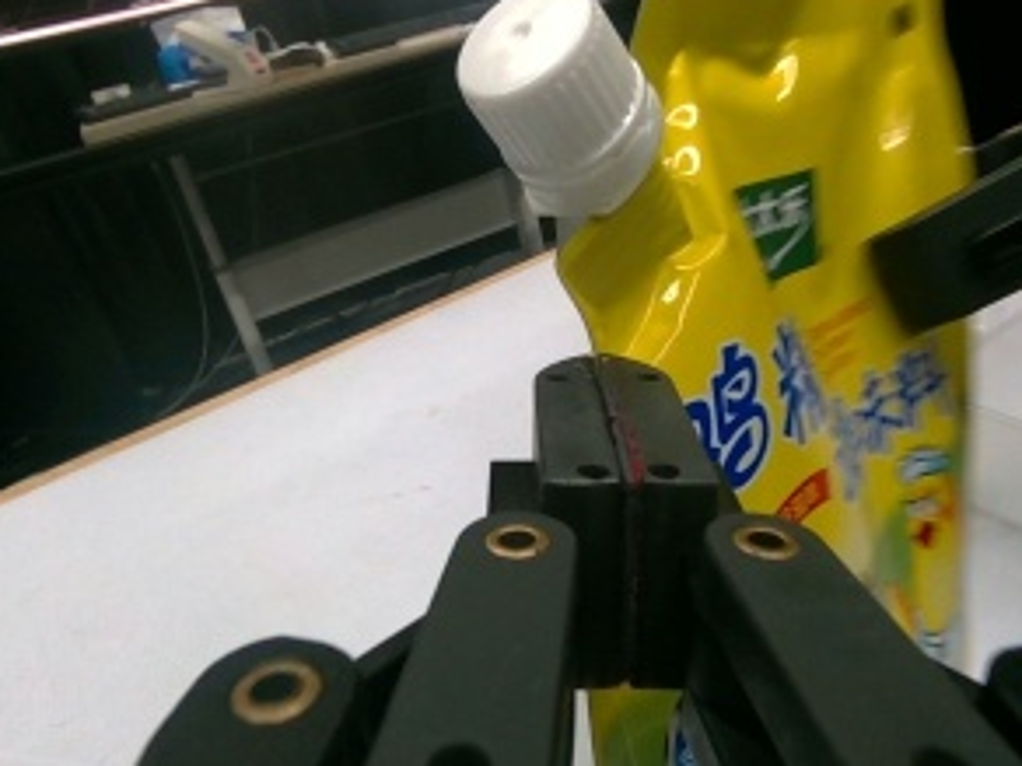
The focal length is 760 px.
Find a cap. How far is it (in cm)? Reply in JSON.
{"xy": [561, 92], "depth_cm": 10.0}
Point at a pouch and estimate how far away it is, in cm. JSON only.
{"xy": [810, 309], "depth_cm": 15.8}
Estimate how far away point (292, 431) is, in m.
0.442
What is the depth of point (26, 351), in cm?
160.6
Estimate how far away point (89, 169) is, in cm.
102.5
